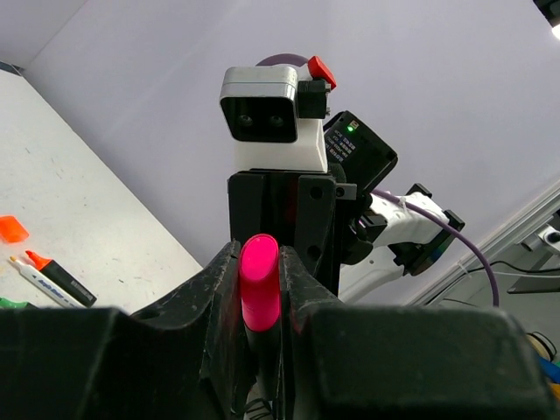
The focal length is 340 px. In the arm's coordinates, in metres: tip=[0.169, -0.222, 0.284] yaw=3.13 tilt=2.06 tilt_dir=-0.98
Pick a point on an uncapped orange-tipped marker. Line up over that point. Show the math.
Uncapped orange-tipped marker: at (61, 276)
Spot straight below the gripper: below the picture
Offset right in the picture ~ -0.109 m
Offset up in the picture ~ 0.252 m
Picture right, in the arm's axes = (cos(yaw), sin(yaw)) = (cos(3.13), sin(3.13)) = (-1.000, 0.012)
Picture up, in the arm's axes = (-sin(yaw), cos(yaw)) = (-0.012, -1.000)
Move = offset right * picture right + offset up * picture up = -0.109 * (-1.000, 0.012) + 0.252 * (-0.012, -1.000) = (0.106, -0.253) m
New position = tip + move = (0.169, -0.222) + (0.106, -0.253) = (0.275, -0.475) m
Distance to move = sqrt(0.106**2 + (-0.253)**2) = 0.274 m
Lined up already (within 0.02 m)? 0.274 >= 0.02, so no
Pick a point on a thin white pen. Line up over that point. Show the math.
Thin white pen: at (33, 276)
Spot straight below the gripper: below the picture
Offset right in the picture ~ -0.126 m
Offset up in the picture ~ 0.229 m
Picture right, in the arm's axes = (cos(yaw), sin(yaw)) = (cos(3.13), sin(3.13)) = (-1.000, 0.012)
Picture up, in the arm's axes = (-sin(yaw), cos(yaw)) = (-0.012, -1.000)
Move = offset right * picture right + offset up * picture up = -0.126 * (-1.000, 0.012) + 0.229 * (-0.012, -1.000) = (0.123, -0.231) m
New position = tip + move = (0.169, -0.222) + (0.123, -0.231) = (0.292, -0.453) m
Distance to move = sqrt(0.123**2 + (-0.231)**2) = 0.262 m
Lined up already (within 0.02 m)? 0.262 >= 0.02, so no
